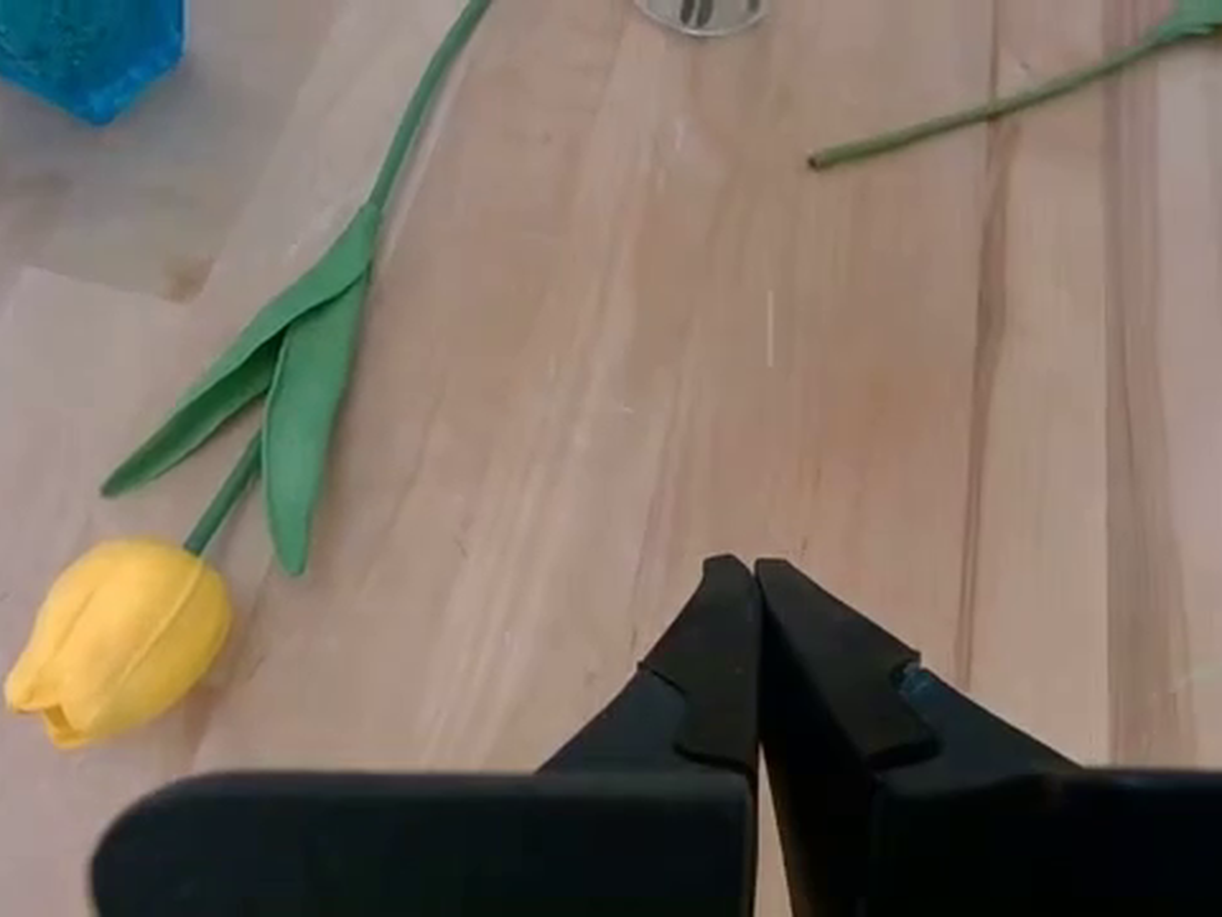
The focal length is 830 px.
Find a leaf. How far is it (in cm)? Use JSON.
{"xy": [322, 340], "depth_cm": 23.0}
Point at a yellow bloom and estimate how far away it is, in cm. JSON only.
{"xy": [131, 632], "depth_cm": 17.6}
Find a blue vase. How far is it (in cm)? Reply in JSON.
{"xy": [85, 49], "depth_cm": 22.9}
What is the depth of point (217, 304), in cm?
23.7
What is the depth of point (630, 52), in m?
0.295
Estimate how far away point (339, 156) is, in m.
0.261
